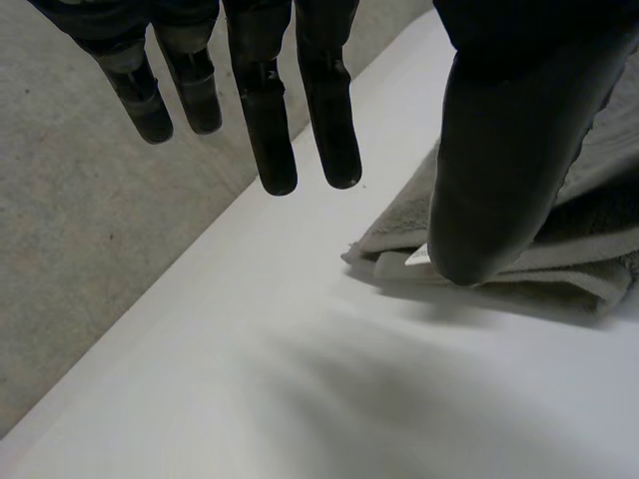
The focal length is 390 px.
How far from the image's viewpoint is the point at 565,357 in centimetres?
18.3

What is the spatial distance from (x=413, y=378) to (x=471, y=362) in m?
0.034

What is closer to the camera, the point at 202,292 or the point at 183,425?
the point at 183,425

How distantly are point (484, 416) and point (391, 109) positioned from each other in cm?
49.3

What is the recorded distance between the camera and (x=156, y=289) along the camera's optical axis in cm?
62.2

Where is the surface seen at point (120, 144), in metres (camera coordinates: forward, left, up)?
(0.619, 0.318, 0.157)

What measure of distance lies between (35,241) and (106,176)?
138 millimetres

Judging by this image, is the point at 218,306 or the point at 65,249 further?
the point at 65,249

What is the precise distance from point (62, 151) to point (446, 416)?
626mm

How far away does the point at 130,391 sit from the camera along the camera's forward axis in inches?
16.70

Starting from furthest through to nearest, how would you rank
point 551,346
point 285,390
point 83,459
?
point 83,459
point 285,390
point 551,346

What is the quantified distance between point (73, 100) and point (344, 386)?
1.936 feet

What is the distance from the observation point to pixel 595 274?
0.171 m

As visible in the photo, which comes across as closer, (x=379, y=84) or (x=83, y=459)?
(x=83, y=459)

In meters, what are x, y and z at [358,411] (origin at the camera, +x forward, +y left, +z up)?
(0.229, -0.023, -0.099)

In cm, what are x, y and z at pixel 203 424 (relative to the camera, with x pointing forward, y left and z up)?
(31.1, 9.4, -14.5)

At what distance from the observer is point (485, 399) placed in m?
0.191

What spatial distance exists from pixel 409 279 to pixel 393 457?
12.1cm

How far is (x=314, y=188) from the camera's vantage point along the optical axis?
0.536 meters

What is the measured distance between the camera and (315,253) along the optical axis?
40.0 cm

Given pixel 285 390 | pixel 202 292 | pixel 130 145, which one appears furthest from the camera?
pixel 130 145

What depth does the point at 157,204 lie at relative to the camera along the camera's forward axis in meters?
0.657

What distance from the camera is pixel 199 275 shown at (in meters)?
0.555
